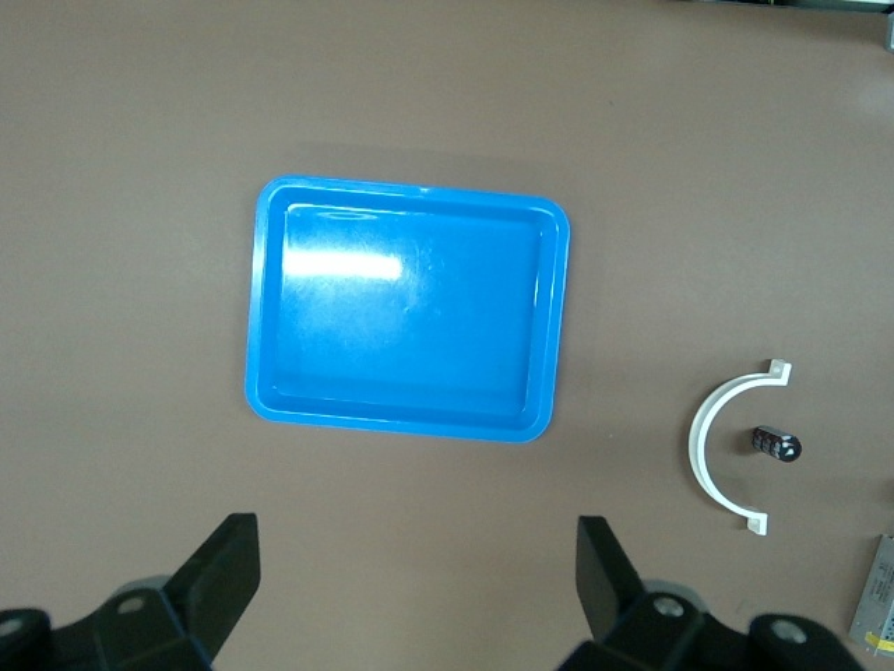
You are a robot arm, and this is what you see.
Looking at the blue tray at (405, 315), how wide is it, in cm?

Probably around 33.1cm.

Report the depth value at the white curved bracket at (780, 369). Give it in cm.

It's 59.8cm away.

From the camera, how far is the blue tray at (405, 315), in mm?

Its depth is about 606mm.

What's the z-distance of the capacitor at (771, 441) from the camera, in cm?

The capacitor at (771, 441) sits about 58.8cm away.

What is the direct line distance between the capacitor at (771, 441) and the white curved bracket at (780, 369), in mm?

Somewhere around 80mm.

